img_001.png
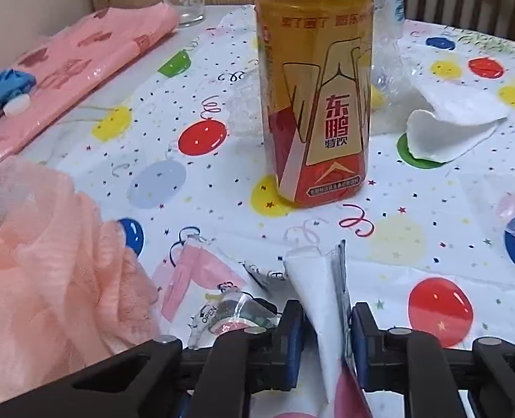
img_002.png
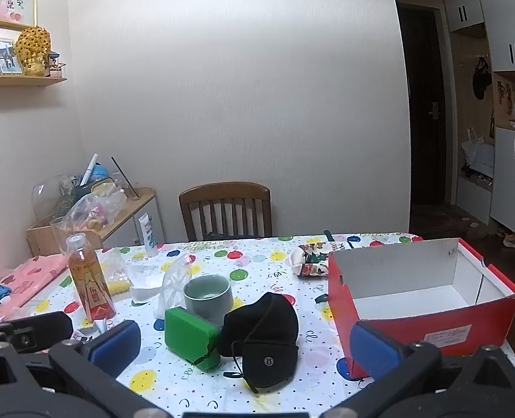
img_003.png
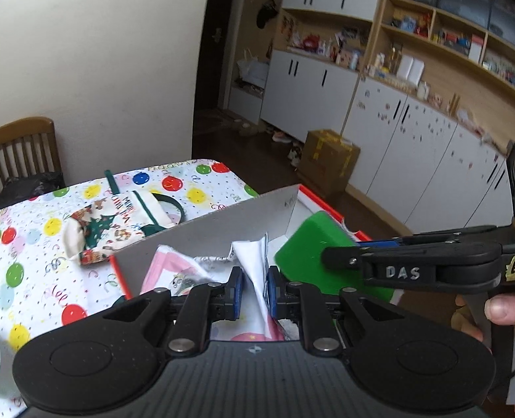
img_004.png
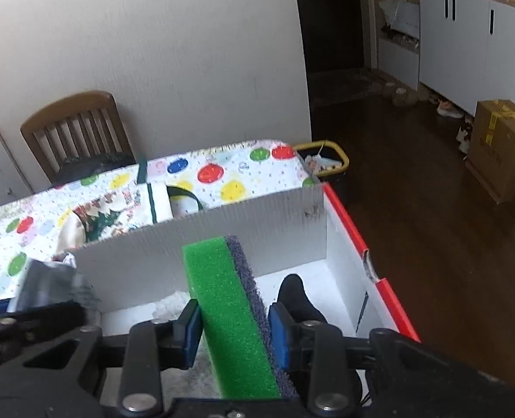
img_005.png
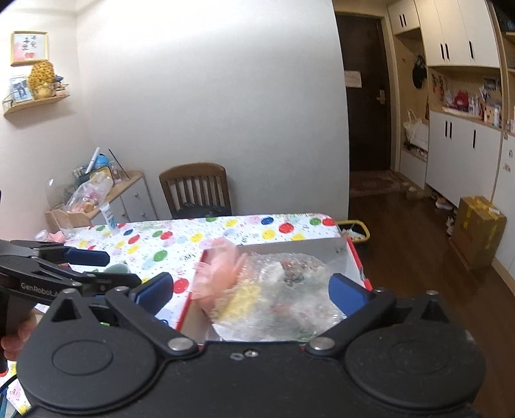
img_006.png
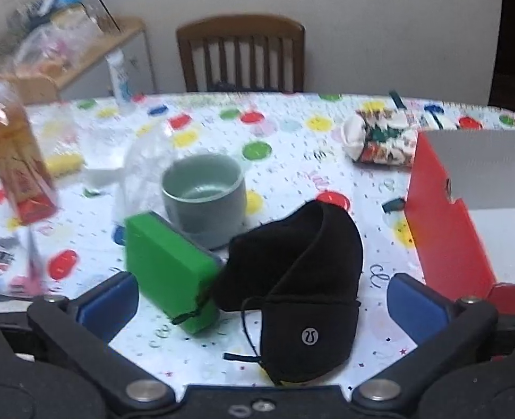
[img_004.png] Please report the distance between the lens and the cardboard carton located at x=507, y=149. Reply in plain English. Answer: Maybe 120.8 centimetres.
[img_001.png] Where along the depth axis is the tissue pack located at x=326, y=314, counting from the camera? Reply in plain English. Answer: It's roughly 13.1 centimetres from the lens.
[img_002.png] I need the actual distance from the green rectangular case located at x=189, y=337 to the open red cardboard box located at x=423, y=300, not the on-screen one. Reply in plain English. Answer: approx 43.3 centimetres
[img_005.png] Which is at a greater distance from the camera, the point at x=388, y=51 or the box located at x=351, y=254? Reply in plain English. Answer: The point at x=388, y=51, I'd say.
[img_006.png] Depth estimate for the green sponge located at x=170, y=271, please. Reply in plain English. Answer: Close to 31.6 centimetres.
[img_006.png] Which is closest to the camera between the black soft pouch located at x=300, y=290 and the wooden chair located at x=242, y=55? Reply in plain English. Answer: The black soft pouch is in front.
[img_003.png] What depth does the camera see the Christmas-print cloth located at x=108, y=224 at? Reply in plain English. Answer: It's 35.1 centimetres away.
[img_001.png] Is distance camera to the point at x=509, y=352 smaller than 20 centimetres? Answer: yes
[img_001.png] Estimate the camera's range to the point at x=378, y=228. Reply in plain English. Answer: It's 25.9 centimetres away.
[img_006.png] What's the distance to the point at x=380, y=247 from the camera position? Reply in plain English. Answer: The camera is 39.9 centimetres from the point at x=380, y=247.
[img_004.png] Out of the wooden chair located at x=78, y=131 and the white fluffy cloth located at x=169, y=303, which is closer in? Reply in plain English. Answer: The white fluffy cloth sits closer.
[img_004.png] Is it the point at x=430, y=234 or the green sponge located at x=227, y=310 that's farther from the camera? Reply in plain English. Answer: Probably the point at x=430, y=234.
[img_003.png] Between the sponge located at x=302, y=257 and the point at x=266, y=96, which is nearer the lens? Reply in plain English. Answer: Closer: the sponge located at x=302, y=257
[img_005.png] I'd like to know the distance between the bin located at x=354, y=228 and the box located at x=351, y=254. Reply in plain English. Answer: That's roughly 118.8 centimetres.
